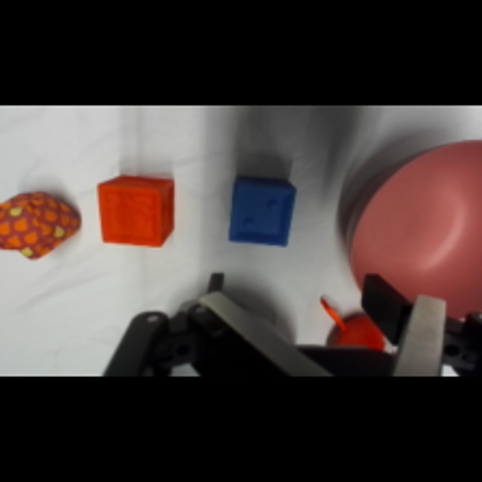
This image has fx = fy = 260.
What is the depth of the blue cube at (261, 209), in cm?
23.8
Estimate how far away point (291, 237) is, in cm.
29.9
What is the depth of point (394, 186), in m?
0.27
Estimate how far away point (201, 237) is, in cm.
29.9
